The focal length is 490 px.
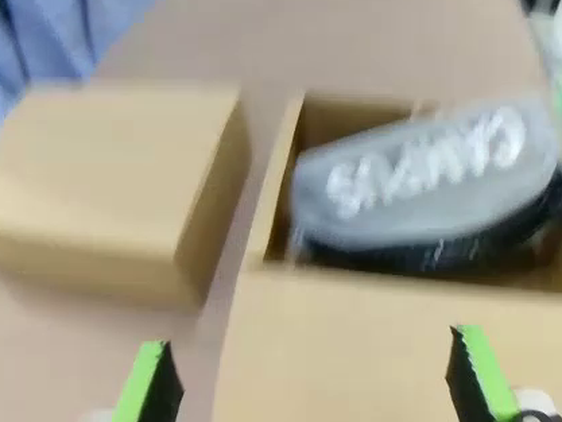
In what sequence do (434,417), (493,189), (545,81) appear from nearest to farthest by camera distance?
(434,417) → (493,189) → (545,81)

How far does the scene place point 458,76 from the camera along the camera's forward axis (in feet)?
1.816

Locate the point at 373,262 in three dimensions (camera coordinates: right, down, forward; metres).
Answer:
(0.073, 0.040, 0.378)

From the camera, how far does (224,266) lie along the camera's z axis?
1.358ft

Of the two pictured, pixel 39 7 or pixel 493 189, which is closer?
pixel 493 189

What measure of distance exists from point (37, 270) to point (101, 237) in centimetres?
11.9

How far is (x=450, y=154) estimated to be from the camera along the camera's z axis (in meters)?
0.353

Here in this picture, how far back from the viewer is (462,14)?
0.647m

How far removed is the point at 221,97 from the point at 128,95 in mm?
92

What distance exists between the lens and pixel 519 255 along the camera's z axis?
0.393 metres

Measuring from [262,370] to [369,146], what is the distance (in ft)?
0.608

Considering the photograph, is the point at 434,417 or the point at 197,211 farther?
the point at 197,211

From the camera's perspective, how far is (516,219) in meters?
0.335

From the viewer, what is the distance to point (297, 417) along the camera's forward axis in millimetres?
267

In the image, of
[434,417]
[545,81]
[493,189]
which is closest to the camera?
[434,417]

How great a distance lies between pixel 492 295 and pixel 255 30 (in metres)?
0.498

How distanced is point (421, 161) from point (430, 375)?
0.540 ft

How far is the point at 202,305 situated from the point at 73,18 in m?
0.478

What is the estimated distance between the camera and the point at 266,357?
0.931ft

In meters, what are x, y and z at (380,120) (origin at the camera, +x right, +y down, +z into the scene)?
(0.089, -0.082, 0.429)

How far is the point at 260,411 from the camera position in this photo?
27.0cm

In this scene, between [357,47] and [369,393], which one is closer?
[369,393]

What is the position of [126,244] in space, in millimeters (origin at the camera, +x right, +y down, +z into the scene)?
(-109, 23, 331)
